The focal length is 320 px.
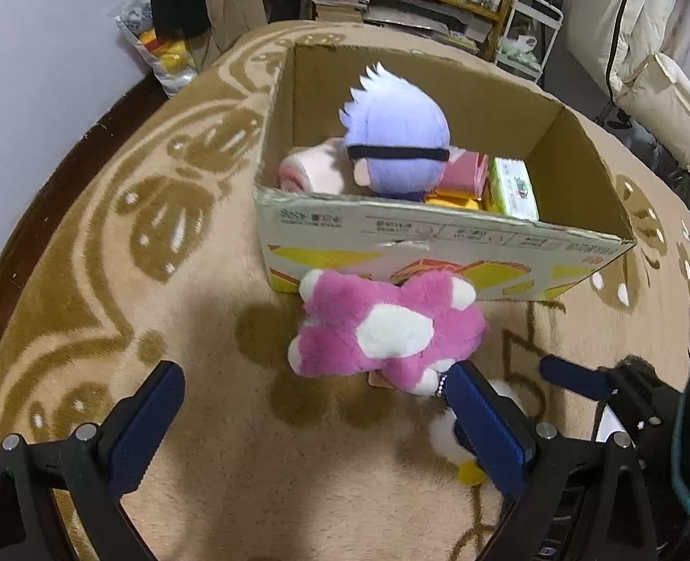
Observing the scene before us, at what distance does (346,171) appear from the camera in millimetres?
174

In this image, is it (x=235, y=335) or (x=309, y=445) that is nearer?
(x=309, y=445)

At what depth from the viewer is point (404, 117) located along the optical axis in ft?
0.453

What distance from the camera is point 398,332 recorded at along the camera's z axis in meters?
0.169

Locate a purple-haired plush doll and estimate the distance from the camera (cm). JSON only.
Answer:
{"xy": [396, 143], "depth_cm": 14.0}

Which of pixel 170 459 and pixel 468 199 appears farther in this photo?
pixel 468 199

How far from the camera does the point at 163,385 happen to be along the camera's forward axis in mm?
85

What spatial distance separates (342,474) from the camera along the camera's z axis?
0.168 meters

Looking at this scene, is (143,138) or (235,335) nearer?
(235,335)

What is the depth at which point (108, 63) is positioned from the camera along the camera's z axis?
0.650m

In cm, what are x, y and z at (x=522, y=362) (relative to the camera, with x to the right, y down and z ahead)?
(14.2, 6.5, 21.8)

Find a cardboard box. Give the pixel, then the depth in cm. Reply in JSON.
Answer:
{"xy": [423, 239], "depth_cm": 14.4}

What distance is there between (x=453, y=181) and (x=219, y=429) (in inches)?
8.34

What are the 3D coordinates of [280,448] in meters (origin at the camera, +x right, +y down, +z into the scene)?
(-0.037, 0.102, 0.169)

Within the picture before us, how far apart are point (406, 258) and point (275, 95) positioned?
4.36 inches

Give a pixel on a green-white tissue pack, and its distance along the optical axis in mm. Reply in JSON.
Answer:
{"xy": [515, 190], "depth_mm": 182}

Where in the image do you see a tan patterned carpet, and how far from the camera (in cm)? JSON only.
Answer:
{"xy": [141, 297], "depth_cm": 20.5}

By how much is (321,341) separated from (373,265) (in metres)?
0.050

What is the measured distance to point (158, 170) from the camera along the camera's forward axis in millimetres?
250

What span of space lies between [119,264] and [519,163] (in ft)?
1.041

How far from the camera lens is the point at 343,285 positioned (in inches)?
6.40

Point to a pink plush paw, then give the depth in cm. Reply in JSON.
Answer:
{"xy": [333, 351], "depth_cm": 17.0}
